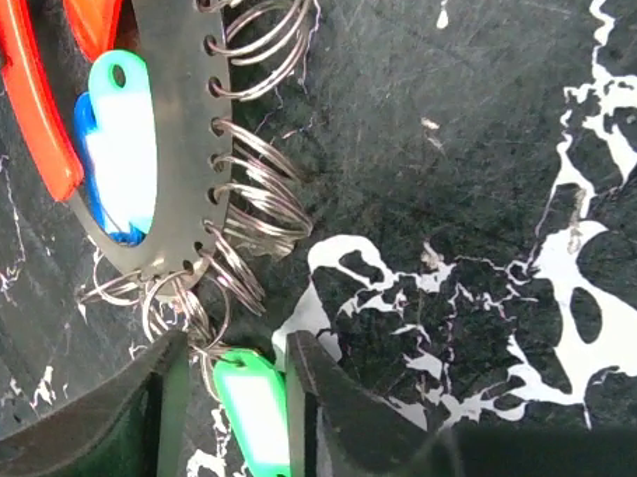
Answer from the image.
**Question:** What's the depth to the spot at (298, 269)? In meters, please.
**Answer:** 0.144 m.

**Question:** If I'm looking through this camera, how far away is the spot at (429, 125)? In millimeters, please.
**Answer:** 114 mm.

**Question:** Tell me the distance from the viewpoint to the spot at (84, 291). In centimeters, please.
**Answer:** 21.0 cm.

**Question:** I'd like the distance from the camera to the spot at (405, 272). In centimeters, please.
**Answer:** 12.7 cm.

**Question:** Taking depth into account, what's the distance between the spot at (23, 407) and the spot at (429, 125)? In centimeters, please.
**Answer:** 26.5 cm.

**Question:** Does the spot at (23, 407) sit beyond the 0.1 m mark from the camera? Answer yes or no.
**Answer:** Yes.

